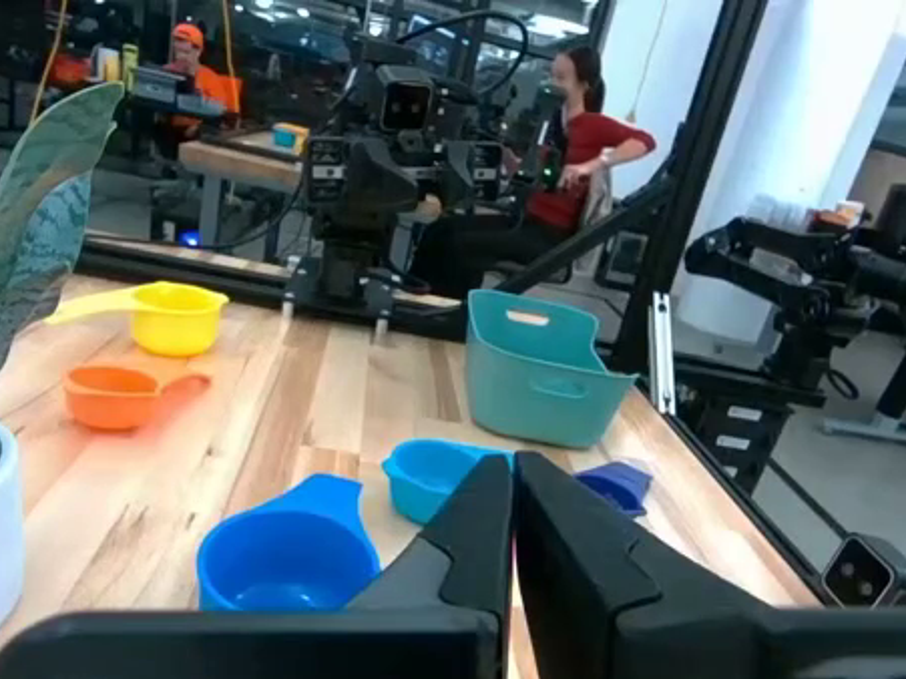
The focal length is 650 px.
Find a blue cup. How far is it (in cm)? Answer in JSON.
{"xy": [286, 553], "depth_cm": 32.5}
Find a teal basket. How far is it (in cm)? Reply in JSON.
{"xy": [545, 392], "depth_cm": 53.7}
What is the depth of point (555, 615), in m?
0.081
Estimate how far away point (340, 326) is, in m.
0.736
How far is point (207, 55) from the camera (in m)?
3.595
